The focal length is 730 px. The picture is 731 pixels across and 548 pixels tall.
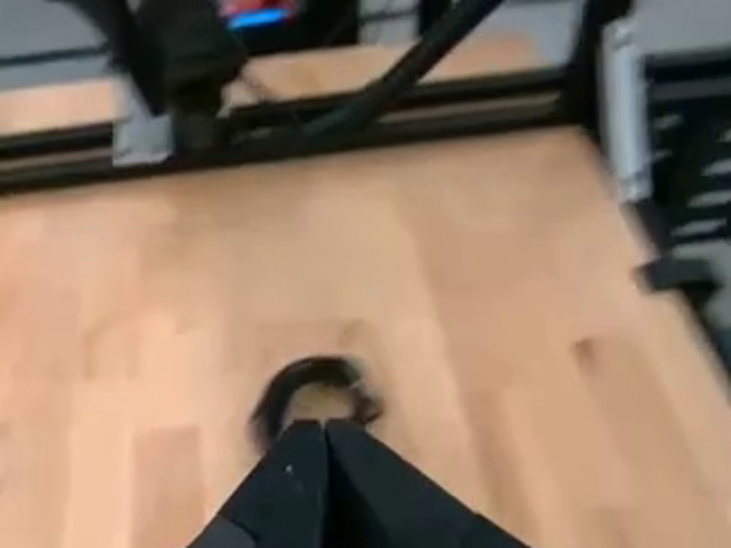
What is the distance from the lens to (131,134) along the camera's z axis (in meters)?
0.70

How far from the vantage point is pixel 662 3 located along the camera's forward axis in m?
2.71

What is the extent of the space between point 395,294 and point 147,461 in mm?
237

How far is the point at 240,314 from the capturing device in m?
0.58

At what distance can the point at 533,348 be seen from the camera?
56.7 cm

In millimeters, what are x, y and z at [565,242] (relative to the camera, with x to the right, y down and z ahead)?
(164, -25, 646)

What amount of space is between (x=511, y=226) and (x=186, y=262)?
11.08 inches

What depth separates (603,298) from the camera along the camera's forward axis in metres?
0.60

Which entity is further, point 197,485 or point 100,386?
point 100,386

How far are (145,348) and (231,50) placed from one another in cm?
25.8

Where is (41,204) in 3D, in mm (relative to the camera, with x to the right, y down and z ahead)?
(-307, -67, 663)

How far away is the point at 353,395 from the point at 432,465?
0.235 feet

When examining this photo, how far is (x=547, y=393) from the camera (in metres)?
0.54

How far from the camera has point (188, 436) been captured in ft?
1.65

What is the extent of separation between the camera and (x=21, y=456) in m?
0.48

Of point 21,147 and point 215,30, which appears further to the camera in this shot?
point 21,147

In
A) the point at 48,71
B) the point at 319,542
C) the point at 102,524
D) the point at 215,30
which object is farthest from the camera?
the point at 48,71

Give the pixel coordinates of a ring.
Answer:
(312,391)
